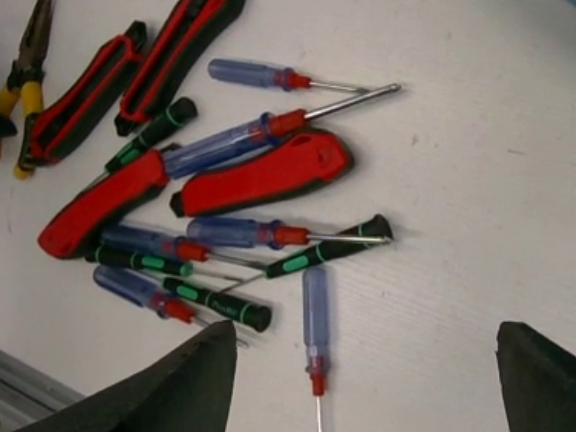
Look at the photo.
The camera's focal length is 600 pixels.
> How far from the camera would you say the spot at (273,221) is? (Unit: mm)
403 mm or so.
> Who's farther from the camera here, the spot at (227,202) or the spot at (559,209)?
It would be the spot at (227,202).
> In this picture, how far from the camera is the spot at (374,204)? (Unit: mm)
Around 381 mm.
